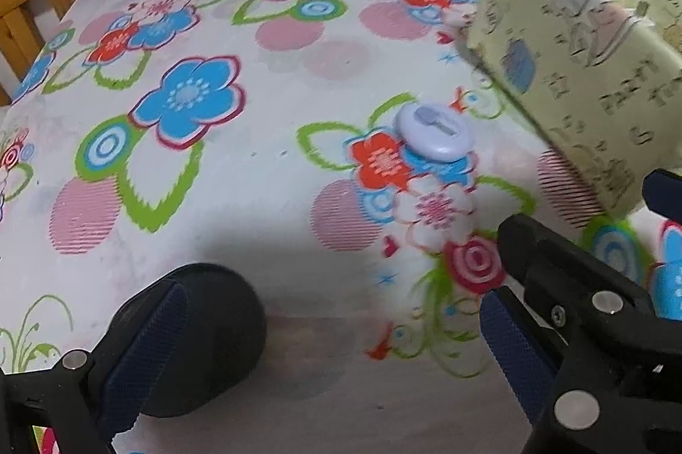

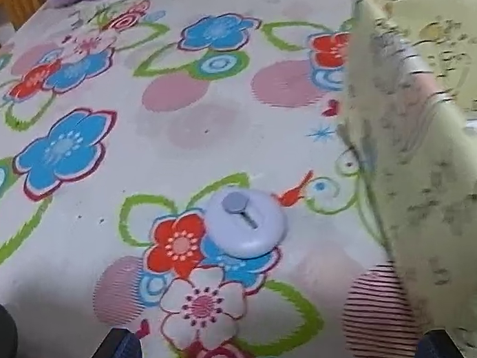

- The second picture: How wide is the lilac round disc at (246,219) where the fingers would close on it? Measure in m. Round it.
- 0.04 meters.
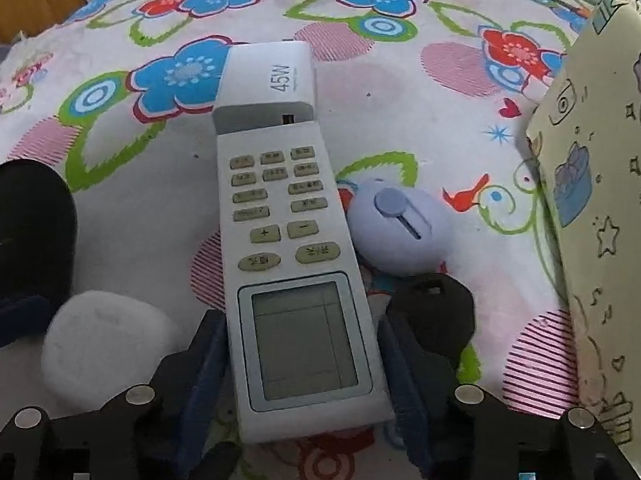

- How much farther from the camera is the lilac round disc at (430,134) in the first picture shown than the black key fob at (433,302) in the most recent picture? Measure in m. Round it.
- 0.06 meters.
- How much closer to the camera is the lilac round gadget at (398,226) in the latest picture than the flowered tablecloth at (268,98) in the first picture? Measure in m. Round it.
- 0.08 meters.
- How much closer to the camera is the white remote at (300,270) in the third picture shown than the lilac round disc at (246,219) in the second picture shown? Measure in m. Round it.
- 0.08 meters.
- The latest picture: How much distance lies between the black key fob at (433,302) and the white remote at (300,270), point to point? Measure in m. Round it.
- 0.05 meters.
